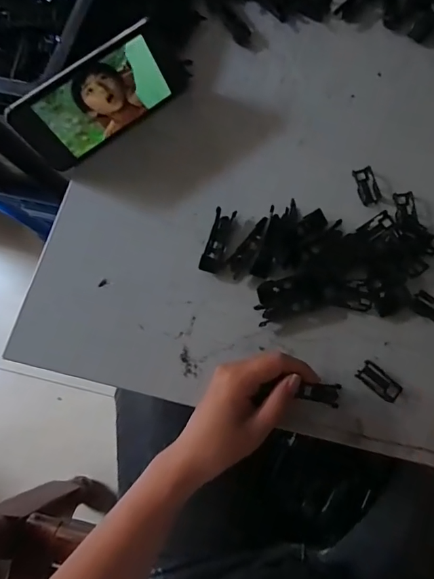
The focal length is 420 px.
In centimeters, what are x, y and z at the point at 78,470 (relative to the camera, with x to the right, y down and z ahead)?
(-30.1, 40.6, 102.8)

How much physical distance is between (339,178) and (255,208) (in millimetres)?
94

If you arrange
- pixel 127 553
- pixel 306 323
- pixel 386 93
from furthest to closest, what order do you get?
pixel 386 93, pixel 306 323, pixel 127 553

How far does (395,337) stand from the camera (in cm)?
37.8

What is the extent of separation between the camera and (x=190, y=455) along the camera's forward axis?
13.26 inches

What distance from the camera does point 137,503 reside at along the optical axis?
34.0cm

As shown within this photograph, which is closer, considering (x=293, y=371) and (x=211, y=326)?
(x=293, y=371)

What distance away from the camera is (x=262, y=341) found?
1.323 feet

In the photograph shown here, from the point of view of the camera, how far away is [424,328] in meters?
0.374

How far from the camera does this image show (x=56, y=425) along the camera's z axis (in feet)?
3.389

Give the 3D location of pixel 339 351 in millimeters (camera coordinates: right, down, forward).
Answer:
(115, 58, 383)

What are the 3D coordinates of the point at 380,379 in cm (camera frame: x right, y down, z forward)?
(14.7, 8.0, 36.2)

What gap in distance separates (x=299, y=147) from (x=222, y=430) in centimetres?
29.3

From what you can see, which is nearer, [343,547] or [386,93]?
[386,93]

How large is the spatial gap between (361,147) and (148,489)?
0.379 meters

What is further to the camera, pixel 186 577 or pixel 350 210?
pixel 186 577

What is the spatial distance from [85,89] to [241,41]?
0.627ft

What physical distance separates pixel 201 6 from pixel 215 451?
0.486 m

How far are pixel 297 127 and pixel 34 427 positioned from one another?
896mm

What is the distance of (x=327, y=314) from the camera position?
0.392 m

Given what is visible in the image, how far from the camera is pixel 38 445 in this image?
1.025 m

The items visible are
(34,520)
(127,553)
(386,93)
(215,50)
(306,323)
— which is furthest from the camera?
(34,520)

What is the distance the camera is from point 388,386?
35.9 cm
